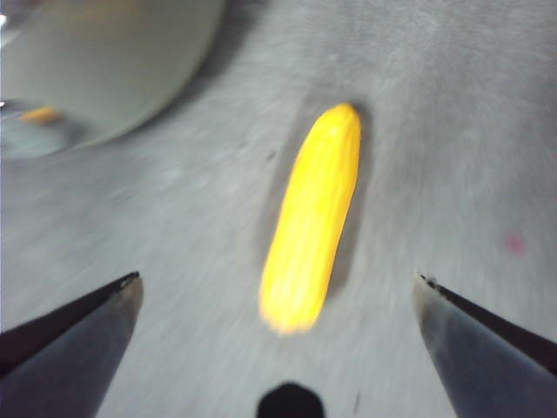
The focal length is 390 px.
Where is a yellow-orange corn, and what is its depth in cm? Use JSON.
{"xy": [316, 202], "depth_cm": 23.1}
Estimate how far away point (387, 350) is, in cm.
24.6
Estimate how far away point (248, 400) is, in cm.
26.7
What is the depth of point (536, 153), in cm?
23.0
